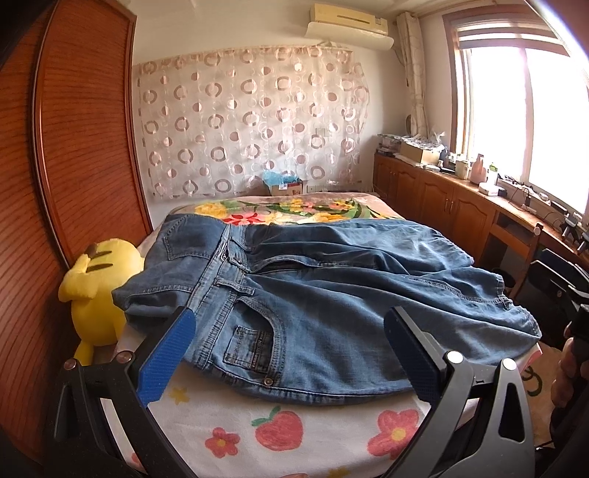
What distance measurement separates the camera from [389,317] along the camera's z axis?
0.100 metres

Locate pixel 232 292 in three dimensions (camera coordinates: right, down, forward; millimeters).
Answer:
(-82, 64, 318)

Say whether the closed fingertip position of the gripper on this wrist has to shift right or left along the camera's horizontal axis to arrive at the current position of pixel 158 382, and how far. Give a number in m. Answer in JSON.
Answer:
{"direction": "left", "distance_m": 0.051}

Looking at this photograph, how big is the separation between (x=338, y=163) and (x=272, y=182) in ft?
2.420

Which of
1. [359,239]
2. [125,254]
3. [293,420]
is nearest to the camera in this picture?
[293,420]

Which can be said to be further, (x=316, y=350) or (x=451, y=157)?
(x=451, y=157)

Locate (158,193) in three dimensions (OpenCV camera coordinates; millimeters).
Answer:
(-1349, -560, 2010)

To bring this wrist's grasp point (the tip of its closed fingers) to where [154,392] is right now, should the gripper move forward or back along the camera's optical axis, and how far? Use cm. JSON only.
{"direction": "back", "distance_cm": 6.9}

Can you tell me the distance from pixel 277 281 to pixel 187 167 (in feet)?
6.776

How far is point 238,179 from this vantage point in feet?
6.997

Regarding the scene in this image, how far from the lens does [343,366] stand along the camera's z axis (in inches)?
9.13

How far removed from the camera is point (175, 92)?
5.069 ft

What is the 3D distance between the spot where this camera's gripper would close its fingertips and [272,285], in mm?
208

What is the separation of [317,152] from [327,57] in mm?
1067

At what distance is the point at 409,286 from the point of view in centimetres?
30.9

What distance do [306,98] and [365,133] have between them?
28.90 inches

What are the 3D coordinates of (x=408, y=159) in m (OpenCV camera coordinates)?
(1.095, -0.828, 1.784)

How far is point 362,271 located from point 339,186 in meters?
2.157

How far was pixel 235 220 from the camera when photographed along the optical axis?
126.6cm

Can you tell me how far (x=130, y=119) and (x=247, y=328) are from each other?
4.373 feet

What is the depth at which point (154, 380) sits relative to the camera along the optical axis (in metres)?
0.063

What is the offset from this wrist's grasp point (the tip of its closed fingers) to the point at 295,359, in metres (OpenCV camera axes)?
(0.007, 0.089, 0.103)

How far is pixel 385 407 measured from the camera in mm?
189

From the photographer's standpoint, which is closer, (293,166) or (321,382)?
(321,382)

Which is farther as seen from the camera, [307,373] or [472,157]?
[472,157]

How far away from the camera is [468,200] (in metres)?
1.191

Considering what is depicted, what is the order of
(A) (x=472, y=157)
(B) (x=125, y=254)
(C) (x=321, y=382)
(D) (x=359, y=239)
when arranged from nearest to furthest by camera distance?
1. (C) (x=321, y=382)
2. (D) (x=359, y=239)
3. (B) (x=125, y=254)
4. (A) (x=472, y=157)
